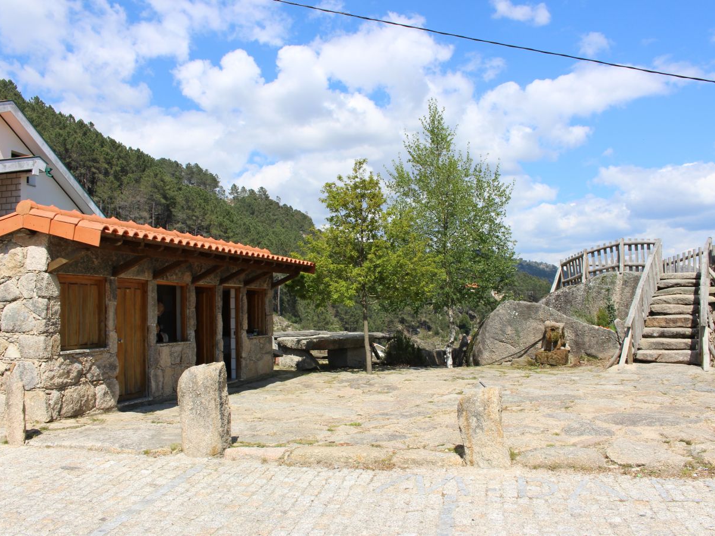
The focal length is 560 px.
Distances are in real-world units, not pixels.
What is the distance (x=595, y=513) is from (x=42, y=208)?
7.35 m

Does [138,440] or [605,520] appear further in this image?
[138,440]

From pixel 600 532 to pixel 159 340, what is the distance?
8274 millimetres

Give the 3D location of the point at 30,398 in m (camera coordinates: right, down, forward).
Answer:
(-4.20, 1.68, 7.27)

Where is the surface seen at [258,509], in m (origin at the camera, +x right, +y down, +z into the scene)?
(-0.75, 1.83, 4.27)

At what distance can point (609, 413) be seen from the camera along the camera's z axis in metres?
7.20

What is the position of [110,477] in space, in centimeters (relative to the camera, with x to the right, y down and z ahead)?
(-219, 187, 502)

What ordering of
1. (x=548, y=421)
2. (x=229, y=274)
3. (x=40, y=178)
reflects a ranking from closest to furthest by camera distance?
(x=548, y=421) → (x=229, y=274) → (x=40, y=178)

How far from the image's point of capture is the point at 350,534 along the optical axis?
3800 millimetres

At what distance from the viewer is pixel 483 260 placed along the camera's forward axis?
1988 centimetres

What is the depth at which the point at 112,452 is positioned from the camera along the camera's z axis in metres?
5.85

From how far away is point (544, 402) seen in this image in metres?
8.22

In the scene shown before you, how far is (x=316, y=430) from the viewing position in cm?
678

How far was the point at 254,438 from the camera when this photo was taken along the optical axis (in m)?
6.30

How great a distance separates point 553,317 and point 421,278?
3400mm

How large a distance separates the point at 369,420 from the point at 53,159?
39.0 ft

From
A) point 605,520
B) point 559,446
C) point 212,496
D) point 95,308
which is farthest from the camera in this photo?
point 95,308

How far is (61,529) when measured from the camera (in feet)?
12.8

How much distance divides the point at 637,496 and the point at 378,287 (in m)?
9.55

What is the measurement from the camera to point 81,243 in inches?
308

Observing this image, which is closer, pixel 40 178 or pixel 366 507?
pixel 366 507

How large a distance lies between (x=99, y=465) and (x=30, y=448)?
1.23 metres

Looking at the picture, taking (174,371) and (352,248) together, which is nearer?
(174,371)
